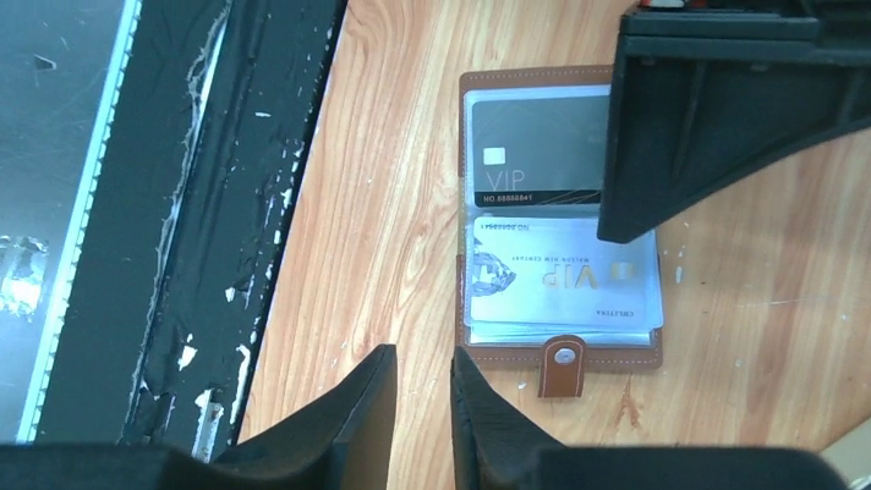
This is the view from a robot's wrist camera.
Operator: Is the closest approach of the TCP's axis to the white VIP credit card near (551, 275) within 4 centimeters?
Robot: nope
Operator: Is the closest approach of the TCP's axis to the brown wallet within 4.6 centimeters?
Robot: nope
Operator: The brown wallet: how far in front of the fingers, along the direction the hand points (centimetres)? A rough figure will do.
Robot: 5
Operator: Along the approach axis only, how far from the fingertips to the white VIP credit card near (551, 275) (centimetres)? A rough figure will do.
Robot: 10
